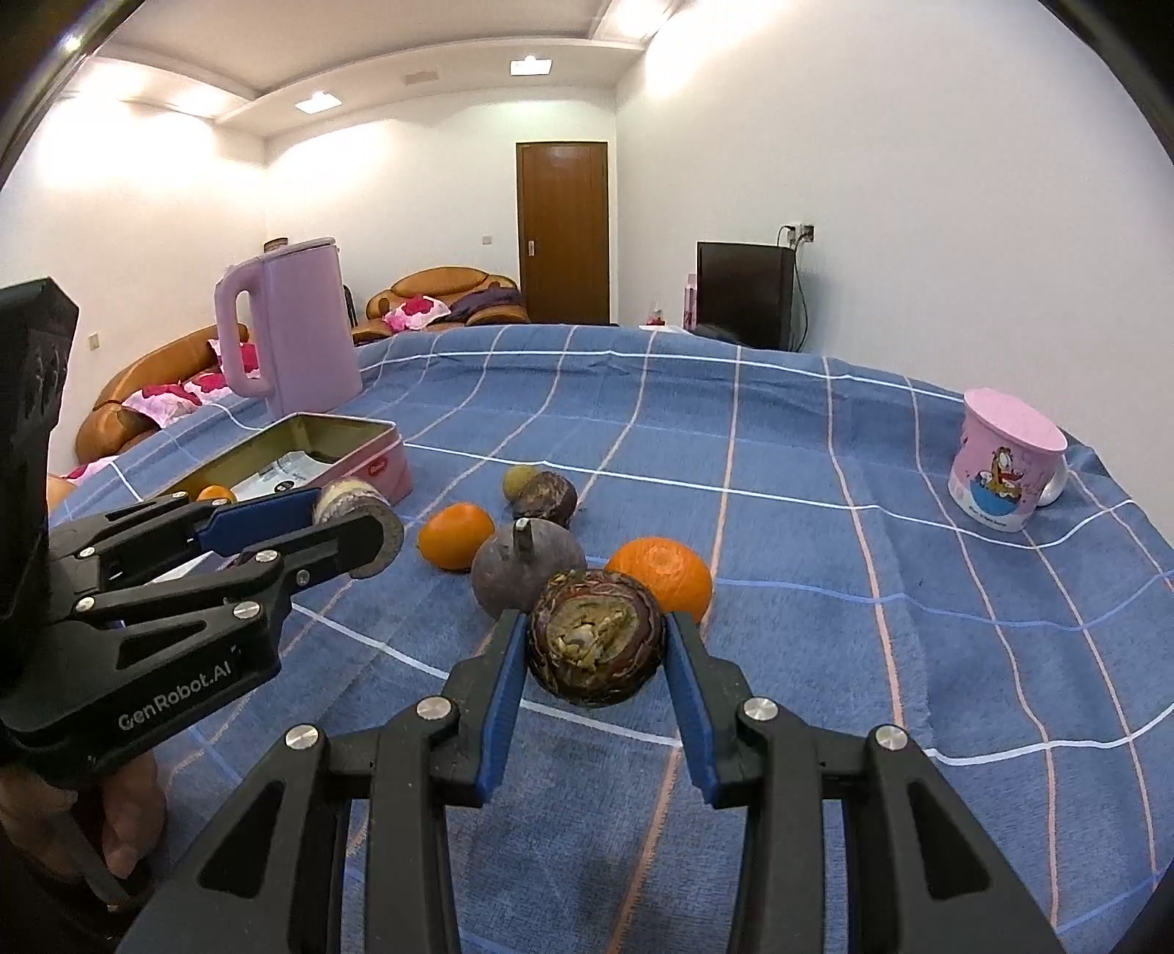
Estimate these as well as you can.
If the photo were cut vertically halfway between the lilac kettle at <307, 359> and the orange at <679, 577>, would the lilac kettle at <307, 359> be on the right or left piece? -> Left
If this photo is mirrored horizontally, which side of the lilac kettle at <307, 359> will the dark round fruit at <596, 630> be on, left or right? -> Left
